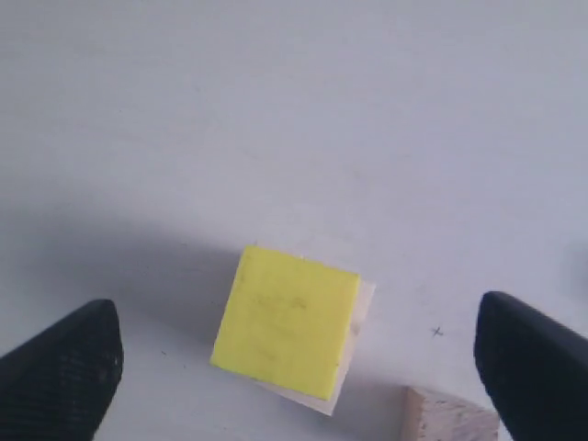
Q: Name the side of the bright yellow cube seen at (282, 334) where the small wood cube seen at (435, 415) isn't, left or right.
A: Left
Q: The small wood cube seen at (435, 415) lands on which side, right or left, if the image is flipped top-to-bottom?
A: Right
